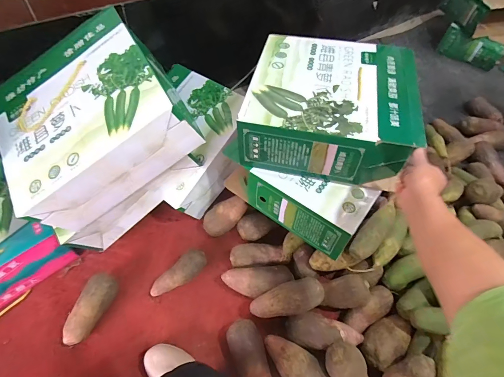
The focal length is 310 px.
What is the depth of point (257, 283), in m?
0.744
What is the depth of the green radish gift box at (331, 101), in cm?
72.8
